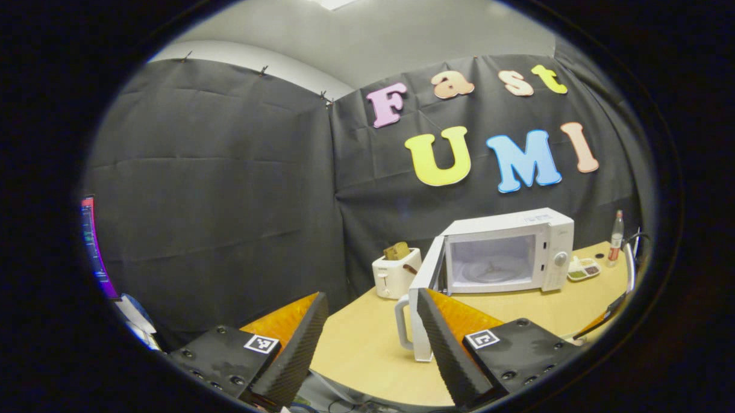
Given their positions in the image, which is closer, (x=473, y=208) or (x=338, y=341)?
(x=338, y=341)

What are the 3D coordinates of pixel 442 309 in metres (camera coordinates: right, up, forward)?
(0.049, -0.076, 0.102)

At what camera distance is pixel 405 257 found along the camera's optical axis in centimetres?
71.8

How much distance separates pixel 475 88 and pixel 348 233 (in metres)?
1.306

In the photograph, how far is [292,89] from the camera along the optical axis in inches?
42.49

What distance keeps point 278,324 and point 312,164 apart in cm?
113.3

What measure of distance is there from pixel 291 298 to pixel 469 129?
4.432 feet

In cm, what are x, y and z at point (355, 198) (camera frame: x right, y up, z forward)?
(-7.1, 5.1, 115.7)

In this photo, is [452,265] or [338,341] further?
[452,265]

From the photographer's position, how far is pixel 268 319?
85 mm

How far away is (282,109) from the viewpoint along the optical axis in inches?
39.14

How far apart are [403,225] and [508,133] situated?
81.9 centimetres

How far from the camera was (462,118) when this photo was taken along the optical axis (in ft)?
2.843

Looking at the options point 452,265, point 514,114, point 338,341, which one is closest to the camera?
point 338,341

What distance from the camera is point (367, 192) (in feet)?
3.688

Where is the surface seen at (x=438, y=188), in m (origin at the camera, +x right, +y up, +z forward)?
(0.366, 0.107, 0.936)

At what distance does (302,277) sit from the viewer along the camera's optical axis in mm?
892

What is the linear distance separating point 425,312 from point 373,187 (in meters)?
1.020

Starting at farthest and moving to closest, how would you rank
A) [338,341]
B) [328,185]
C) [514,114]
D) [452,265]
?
[328,185], [514,114], [452,265], [338,341]

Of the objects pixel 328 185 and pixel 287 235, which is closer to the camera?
pixel 287 235

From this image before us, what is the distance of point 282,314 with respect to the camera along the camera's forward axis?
0.094m

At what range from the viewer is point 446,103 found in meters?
0.923

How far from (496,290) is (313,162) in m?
1.178
